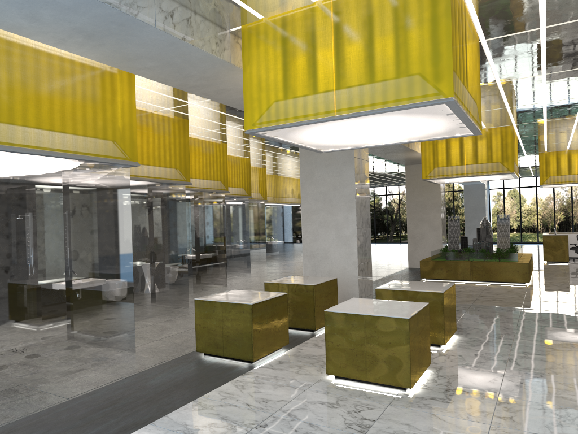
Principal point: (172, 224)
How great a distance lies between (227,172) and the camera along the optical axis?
785 inches

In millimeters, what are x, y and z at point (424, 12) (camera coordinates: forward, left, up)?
(6396, -3367, 2807)

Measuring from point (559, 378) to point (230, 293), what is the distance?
5590 millimetres

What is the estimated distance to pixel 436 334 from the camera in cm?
958

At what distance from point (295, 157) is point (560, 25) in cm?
1675

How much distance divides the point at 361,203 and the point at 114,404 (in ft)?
32.3

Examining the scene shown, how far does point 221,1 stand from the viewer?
7105 mm

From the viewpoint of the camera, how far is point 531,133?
63.8ft

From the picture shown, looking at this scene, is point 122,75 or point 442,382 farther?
point 122,75

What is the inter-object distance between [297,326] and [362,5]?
7130 mm

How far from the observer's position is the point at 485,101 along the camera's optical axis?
13823 millimetres

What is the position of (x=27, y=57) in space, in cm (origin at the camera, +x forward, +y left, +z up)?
(792, 236, 274)

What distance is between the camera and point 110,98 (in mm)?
9416

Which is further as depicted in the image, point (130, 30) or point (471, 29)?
point (471, 29)

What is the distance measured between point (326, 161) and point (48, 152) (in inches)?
347

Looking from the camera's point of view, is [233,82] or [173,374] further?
[233,82]

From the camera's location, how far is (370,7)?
6.82 m

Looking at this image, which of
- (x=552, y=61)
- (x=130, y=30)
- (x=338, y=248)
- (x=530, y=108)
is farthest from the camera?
(x=530, y=108)

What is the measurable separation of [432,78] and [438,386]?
4627mm

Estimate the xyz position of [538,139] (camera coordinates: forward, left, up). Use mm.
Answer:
(21130, -16079, 3726)

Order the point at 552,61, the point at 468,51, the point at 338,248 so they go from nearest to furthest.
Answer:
the point at 468,51 < the point at 552,61 < the point at 338,248

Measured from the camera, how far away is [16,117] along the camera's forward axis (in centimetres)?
772

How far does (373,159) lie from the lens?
27.0m
